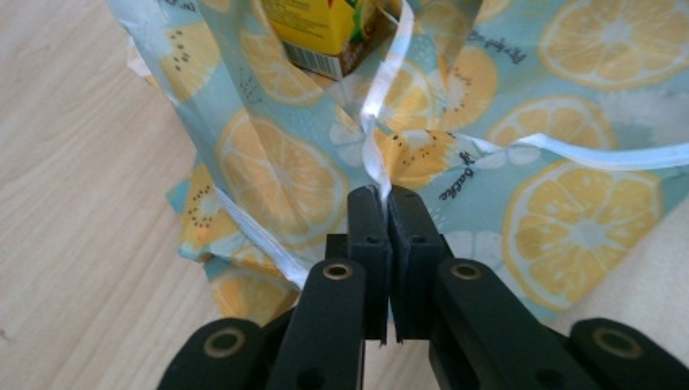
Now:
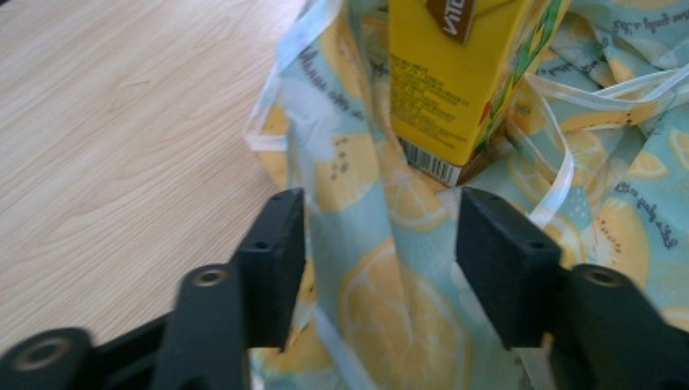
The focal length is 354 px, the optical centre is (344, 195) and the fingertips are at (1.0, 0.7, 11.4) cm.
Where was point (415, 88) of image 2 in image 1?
out of view
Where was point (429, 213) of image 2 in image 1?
[308, 92]
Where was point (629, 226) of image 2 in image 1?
[478, 61]
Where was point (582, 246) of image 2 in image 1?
[430, 87]
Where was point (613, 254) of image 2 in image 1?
[465, 88]
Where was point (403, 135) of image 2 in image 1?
[286, 39]
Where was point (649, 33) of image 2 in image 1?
out of view
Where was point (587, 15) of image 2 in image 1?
out of view
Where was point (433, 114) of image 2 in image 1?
[294, 7]
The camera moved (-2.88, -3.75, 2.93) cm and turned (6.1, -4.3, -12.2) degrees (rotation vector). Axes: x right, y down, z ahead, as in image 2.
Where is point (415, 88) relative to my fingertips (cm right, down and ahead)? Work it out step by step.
Same point in image 1: out of view, so can't triangulate
Estimated depth ≈ 13.7 cm
Right of the camera = (x − centre x) × depth ÷ focal length = (415 − 344) × 13.7 ÷ 354 = 2.7 cm
Down from the camera = (y − centre y) × depth ÷ focal length = (88 − 195) × 13.7 ÷ 354 = -4.1 cm
Offset = (right, down, depth) − fingertips = (2.7, -4.1, 13.7) − (1.0, 0.7, 11.4) = (1.7, -4.8, 2.3) cm
Between the fingers? no
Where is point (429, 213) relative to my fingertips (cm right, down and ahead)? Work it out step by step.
Same point in image 1: (308, 92)
Lens distortion: small
Corrected for the turn = (308, 92) rotated by (-6.1, 4.3, 12.2) degrees = (353, 129)
Disparity in y = 129 − 213 = -84 px
Pixels from centre = 129 − 195 = -66 px
Depth = (focal length × move down − pixels from centre × move ahead) ÷ disparity = (354 × (-3.75) − (-66) × 2.93) ÷ (-84) = (-1327.5 − (-193.38)) ÷ (-84) = -1134.12 ÷ (-84) = 13.5 cm
Right of the camera = (x − centre x) × depth ÷ focal length = (429 − 344) × 13.5 ÷ 354 = 3.2 cm
Down from the camera = (y − centre y) × depth ÷ focal length = (213 − 195) × 13.5 ÷ 354 = 0.7 cm
Offset = (right, down, depth) − fingertips = (3.2, 0.7, 13.5) − (1.0, 0.7, 11.4) = (2.2, 0.0, 2.1) cm
Between the fingers? no
